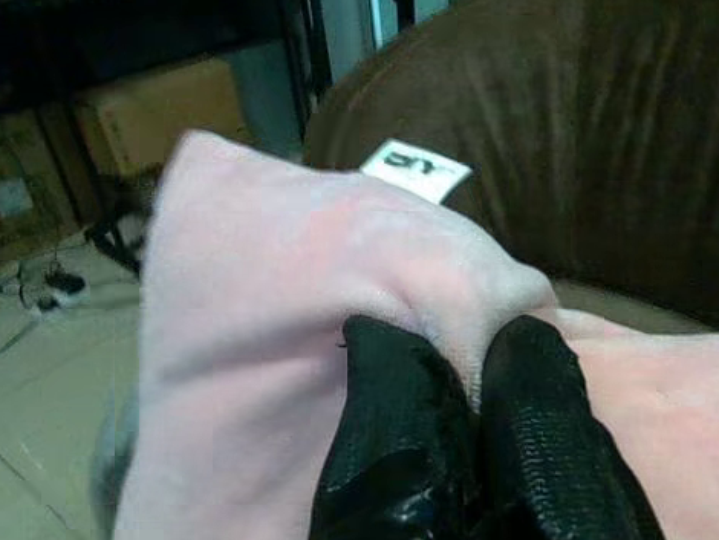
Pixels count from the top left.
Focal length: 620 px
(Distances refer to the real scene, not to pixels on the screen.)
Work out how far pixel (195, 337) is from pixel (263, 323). approx. 2.1 cm
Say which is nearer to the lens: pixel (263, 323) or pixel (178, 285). pixel (263, 323)
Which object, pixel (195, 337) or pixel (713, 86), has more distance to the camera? pixel (713, 86)
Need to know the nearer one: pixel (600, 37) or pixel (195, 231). pixel (195, 231)
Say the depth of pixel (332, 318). approx. 10.7 cm
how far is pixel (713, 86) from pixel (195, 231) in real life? approx. 56.9 cm
